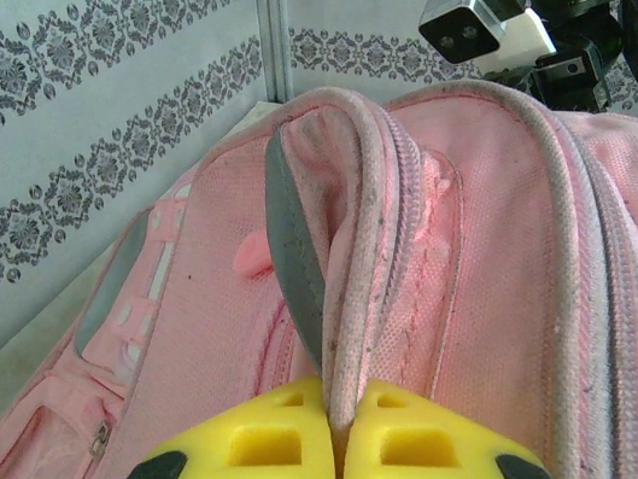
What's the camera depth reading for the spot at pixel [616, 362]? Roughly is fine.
3 inches
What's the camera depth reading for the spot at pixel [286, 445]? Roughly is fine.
3 inches
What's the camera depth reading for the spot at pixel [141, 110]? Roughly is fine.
23 inches
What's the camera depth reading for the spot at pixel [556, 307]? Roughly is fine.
4 inches
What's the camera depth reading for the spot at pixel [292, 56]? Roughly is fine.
33 inches
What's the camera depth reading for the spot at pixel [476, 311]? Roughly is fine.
4 inches
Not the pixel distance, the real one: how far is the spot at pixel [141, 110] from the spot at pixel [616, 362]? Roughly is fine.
23 inches
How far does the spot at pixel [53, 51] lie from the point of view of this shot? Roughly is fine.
18 inches
